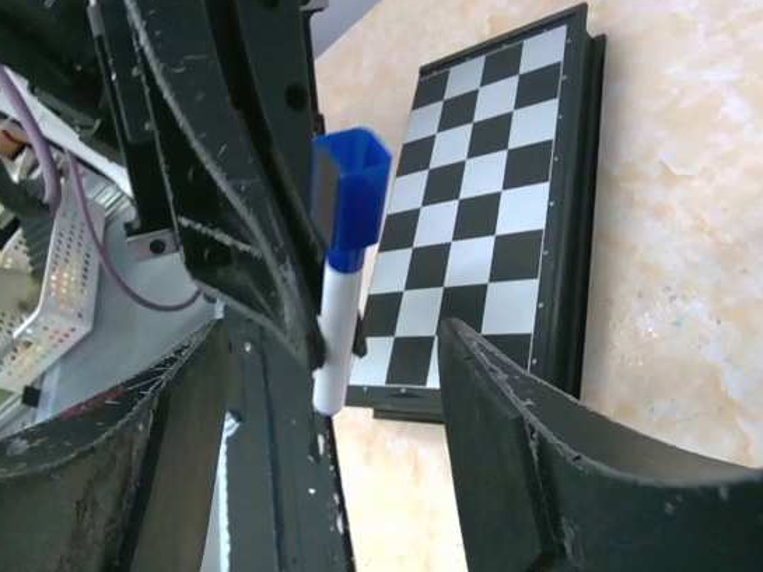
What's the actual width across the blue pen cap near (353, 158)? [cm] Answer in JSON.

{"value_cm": 1.6}

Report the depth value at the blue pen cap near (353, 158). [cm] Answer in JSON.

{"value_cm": 12.1}

